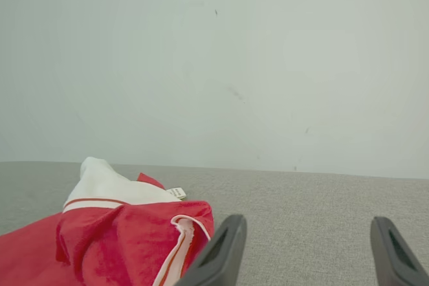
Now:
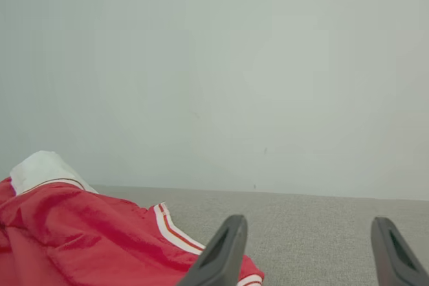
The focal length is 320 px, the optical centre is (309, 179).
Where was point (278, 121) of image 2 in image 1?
[321, 101]
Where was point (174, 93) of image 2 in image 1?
[217, 74]
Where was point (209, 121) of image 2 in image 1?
[251, 102]
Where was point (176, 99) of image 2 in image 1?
[220, 81]
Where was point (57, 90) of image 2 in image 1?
[106, 75]
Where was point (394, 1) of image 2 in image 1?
out of view
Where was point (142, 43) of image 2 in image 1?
[186, 25]
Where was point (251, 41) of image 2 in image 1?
[293, 17]
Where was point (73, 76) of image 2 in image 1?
[121, 60]
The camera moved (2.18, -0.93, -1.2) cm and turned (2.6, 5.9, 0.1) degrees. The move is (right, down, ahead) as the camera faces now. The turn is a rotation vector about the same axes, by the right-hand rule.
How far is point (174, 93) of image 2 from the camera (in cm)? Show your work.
In image 1: (217, 74)
Lens distortion: small
Corrected for the turn = (217, 74) rotated by (-2.6, -5.9, -0.1) degrees = (182, 87)
Parallax in x = 182 - 174 = 8 px, too small to triangulate
Depth by eye ≈ 69.5 cm
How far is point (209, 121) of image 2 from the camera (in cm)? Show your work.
In image 1: (251, 102)
Lens distortion: small
Corrected for the turn = (251, 102) rotated by (-2.6, -5.9, -0.1) degrees = (217, 116)
Parallax in x = 217 - 209 = 8 px, too small to triangulate
Depth by eye ≈ 71.8 cm
